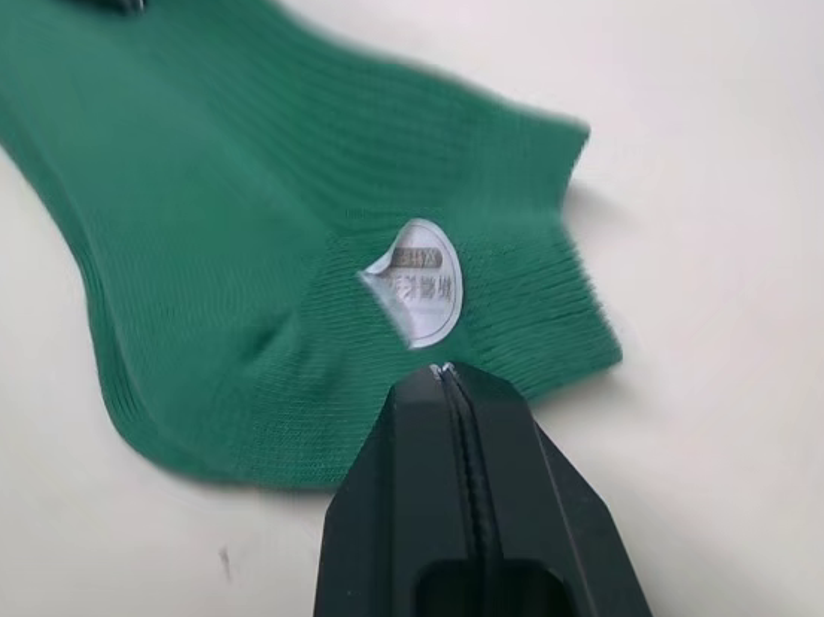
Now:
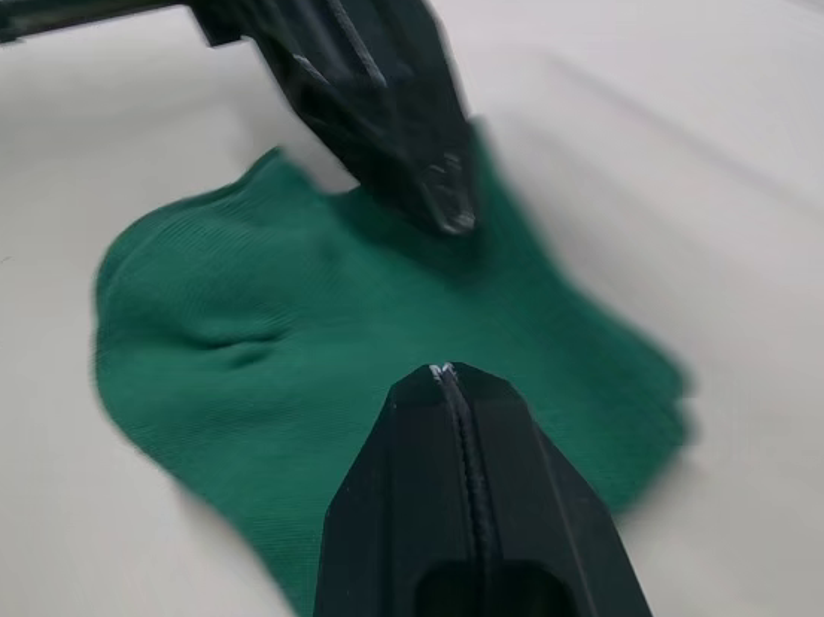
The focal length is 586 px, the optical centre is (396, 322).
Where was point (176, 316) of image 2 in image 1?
moved
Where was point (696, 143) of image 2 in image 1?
out of view
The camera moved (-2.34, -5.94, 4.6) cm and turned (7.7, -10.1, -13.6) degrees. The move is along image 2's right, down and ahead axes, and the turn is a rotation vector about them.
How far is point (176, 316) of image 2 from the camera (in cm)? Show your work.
Same point in image 1: it moved, so can't triangulate
Estimated depth ≈ 12.0 cm
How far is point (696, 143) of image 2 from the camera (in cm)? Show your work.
Same point in image 1: out of view, so can't triangulate
Estimated depth ≈ 18.9 cm
